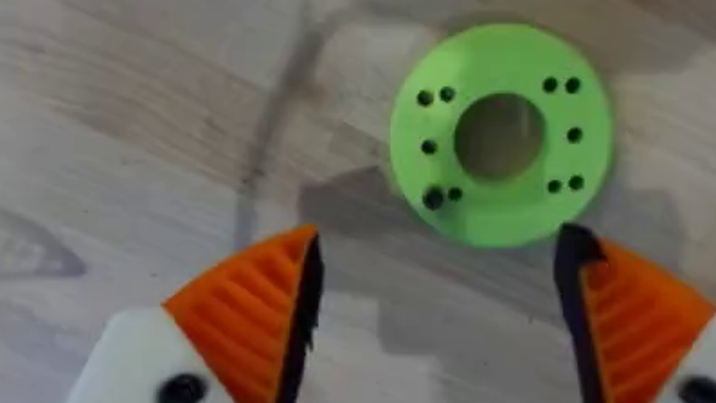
Operator: In this picture, how far from the camera is point (x=256, y=159)?
Robot: Roughly 28.6 cm
Operator: Tell me the distance from the camera to point (x=614, y=29).
Robot: Roughly 25.7 cm
Operator: Estimate depth: the green disc.
Robot: Roughly 26.8 cm
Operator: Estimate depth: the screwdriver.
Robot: Not in frame
